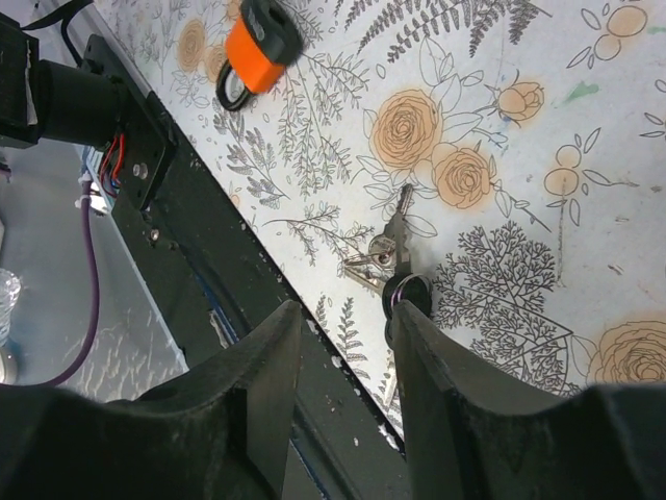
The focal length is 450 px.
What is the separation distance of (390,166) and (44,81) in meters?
0.293

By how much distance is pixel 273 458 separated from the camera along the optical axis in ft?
0.317

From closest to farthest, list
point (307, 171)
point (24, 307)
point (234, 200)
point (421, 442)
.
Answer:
point (421, 442) → point (307, 171) → point (234, 200) → point (24, 307)

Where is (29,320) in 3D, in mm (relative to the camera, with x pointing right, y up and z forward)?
(-394, -91, 593)

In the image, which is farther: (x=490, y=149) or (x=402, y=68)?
(x=402, y=68)

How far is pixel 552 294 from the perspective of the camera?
0.177m

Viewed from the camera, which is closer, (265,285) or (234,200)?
(265,285)

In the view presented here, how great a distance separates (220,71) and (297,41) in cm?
7.0

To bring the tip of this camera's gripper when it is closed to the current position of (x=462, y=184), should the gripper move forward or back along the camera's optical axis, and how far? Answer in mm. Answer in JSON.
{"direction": "forward", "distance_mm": 53}

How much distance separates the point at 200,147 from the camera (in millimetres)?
339

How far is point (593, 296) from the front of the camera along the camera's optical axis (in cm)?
16.7

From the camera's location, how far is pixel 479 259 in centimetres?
19.7

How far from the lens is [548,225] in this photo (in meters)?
0.177

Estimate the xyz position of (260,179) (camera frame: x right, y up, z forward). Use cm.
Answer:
(-4.7, 4.5, 29.4)

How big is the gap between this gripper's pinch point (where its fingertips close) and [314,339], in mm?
117

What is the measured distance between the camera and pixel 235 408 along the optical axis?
69 millimetres

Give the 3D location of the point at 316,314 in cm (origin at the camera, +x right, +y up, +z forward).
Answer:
(-0.9, -3.7, 26.0)

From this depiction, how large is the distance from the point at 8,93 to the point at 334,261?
259 mm

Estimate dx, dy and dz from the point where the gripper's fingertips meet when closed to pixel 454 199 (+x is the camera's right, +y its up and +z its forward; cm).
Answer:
(5.1, 4.3, 5.6)

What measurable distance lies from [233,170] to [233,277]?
74 mm

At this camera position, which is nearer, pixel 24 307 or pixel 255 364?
pixel 255 364

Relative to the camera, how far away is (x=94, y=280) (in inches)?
16.79

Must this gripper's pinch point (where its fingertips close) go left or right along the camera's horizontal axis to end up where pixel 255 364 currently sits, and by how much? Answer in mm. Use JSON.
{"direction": "left", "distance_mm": 20}

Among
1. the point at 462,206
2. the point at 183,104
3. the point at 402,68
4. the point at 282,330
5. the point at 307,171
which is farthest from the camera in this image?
the point at 183,104

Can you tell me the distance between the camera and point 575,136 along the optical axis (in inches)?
6.74

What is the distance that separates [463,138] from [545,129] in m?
0.036
